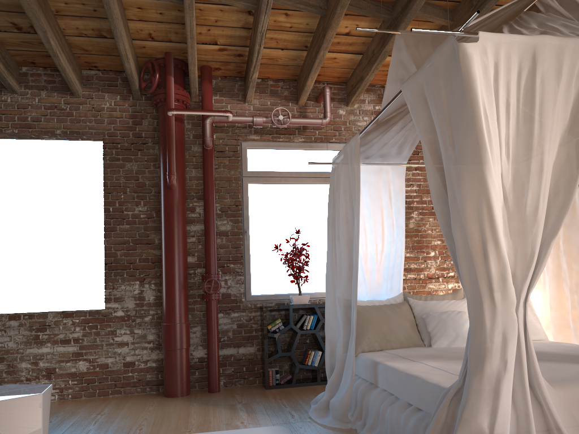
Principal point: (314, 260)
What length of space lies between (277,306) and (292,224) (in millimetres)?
1013

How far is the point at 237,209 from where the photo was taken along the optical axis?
5.43 meters

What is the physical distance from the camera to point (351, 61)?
17.3ft

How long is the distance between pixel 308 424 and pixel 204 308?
2062mm

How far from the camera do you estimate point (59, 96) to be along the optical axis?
5.12 m

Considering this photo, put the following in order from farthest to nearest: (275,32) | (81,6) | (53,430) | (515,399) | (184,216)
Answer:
(184,216) → (275,32) → (81,6) → (53,430) → (515,399)

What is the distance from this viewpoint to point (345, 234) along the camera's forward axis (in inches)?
154

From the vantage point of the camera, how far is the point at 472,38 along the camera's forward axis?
2275mm

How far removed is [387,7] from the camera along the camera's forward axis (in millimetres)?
4342

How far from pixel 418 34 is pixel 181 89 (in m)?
2.77

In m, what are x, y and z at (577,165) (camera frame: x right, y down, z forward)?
(1.17, -0.42, 2.23)

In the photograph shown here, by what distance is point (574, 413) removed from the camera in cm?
232

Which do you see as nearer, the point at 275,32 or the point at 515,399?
the point at 515,399

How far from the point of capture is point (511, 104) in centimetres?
223

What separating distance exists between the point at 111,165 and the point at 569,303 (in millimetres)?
4548

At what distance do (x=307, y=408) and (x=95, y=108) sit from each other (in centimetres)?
374

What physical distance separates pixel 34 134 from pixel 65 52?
1.00 metres

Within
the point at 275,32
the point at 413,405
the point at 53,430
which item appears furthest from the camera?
the point at 275,32

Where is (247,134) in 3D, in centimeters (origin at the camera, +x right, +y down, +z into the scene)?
(-74, -138, 551)

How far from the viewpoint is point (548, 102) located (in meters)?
2.21

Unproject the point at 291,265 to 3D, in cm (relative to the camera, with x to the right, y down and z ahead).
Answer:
(-24, 6, 530)

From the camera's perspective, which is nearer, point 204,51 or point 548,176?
point 548,176
